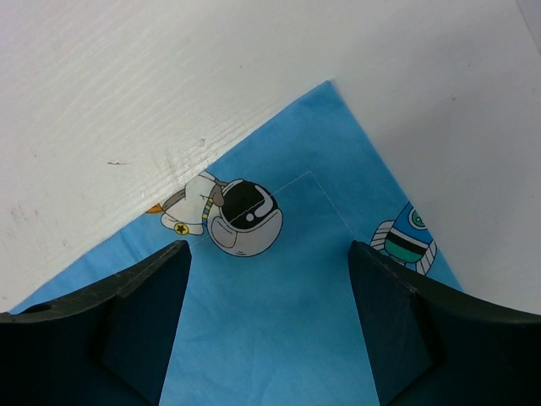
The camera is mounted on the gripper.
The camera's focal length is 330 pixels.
[request] whats the distance to the cloth seen at 269,334 from the gripper fingers
Use a full sentence.
[reply] The separation between the fingertips and the cloth seen at 269,334 measures 0.047 m.
